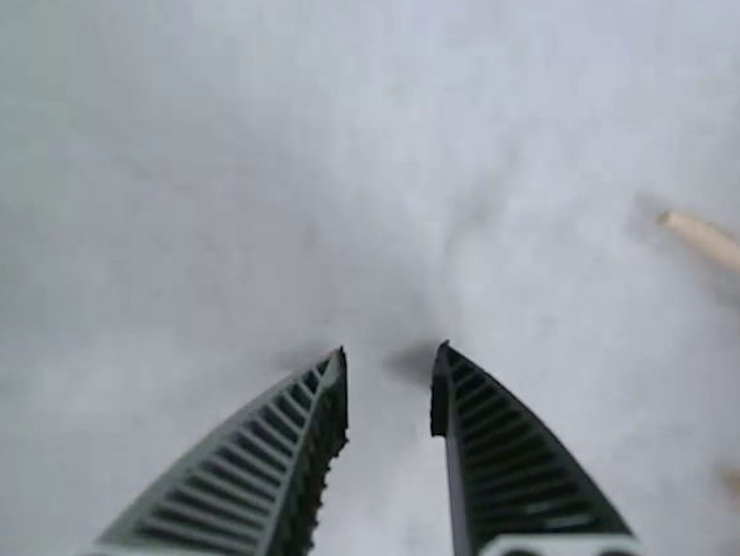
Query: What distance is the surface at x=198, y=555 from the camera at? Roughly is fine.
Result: 73 mm
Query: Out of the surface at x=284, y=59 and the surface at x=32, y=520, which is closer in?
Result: the surface at x=284, y=59
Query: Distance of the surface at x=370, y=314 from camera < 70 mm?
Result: no
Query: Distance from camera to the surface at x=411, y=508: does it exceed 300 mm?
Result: no
